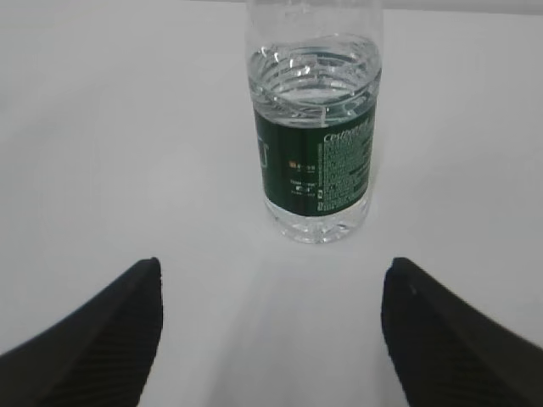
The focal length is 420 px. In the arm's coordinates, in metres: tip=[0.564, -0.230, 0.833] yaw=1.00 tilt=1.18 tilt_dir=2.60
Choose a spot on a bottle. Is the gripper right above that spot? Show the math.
Bottle: at (314, 50)
Spot straight below the gripper: (280, 374)
Offset right in the picture ≈ 0.021 m
Offset up in the picture ≈ 0.089 m
Picture right, in the arm's axes = (cos(yaw), sin(yaw)) = (cos(1.00), sin(1.00)) = (0.540, 0.841)
Picture up, in the arm's axes = (-sin(yaw), cos(yaw)) = (-0.841, 0.540)
Move = offset right × picture right + offset up × picture up = 0.021 × (0.540, 0.841) + 0.089 × (-0.841, 0.540) = (-0.064, 0.066) m
New position = tip + move = (0.564, -0.230) + (-0.064, 0.066) = (0.500, -0.164) m
Distance to move = √((-0.064)² + 0.066²) = 0.092 m
Lined up (within 0.02 m)? 0.092 ≥ 0.02, so no
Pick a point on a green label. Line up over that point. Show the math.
Green label: at (316, 169)
Spot straight below the gripper: (280, 374)
Offset right in the picture ≈ 0.021 m
Offset up in the picture ≈ 0.071 m
Picture right, in the arm's axes = (cos(yaw), sin(yaw)) = (cos(1.00), sin(1.00)) = (0.540, 0.841)
Picture up, in the arm's axes = (-sin(yaw), cos(yaw)) = (-0.841, 0.540)
Move = offset right × picture right + offset up × picture up = 0.021 × (0.540, 0.841) + 0.071 × (-0.841, 0.540) = (-0.048, 0.056) m
New position = tip + move = (0.564, -0.230) + (-0.048, 0.056) = (0.516, -0.174) m
Distance to move = √((-0.048)² + 0.056²) = 0.074 m
Already lined up (within 0.02 m)? 0.074 ≥ 0.02, so no
